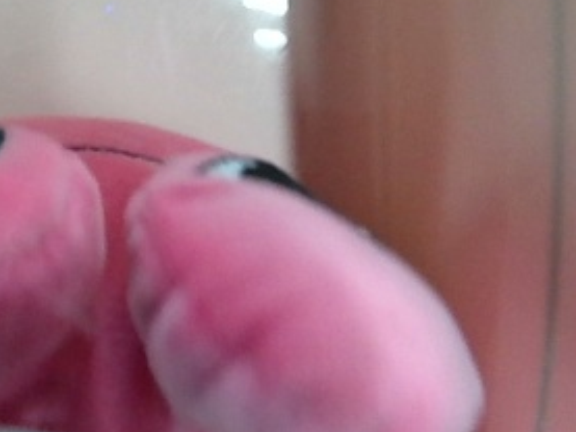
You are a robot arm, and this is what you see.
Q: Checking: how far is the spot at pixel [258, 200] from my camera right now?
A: Roughly 13.6 cm.
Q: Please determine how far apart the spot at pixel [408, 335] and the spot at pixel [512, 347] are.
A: It's about 7.6 cm.
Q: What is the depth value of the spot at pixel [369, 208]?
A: Roughly 25.4 cm.
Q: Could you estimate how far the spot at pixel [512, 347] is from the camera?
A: 19.7 cm, roughly.
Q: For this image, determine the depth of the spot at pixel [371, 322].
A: Approximately 12.8 cm.
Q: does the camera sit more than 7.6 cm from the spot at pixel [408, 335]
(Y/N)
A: Y
